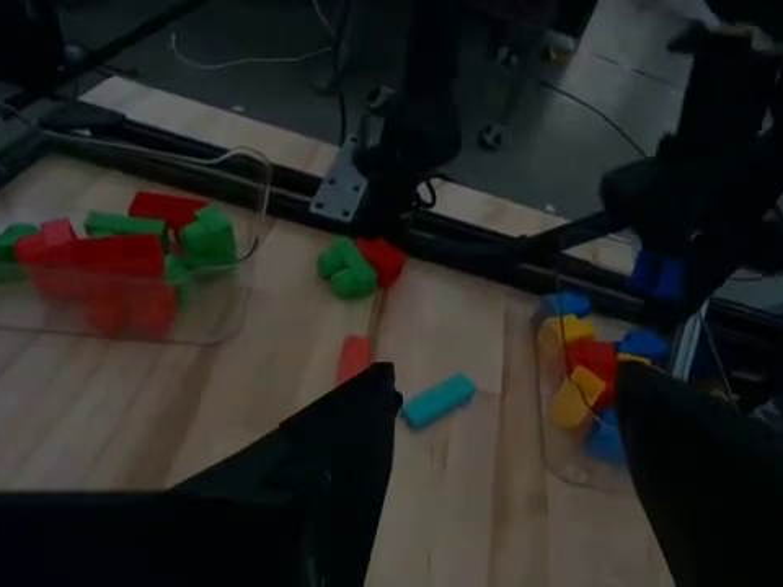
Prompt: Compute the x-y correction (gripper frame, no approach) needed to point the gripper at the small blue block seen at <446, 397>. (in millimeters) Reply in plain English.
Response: Go 29 mm to the left and 195 mm down.

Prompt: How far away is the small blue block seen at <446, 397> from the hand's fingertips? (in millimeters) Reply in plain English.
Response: approx 382 mm

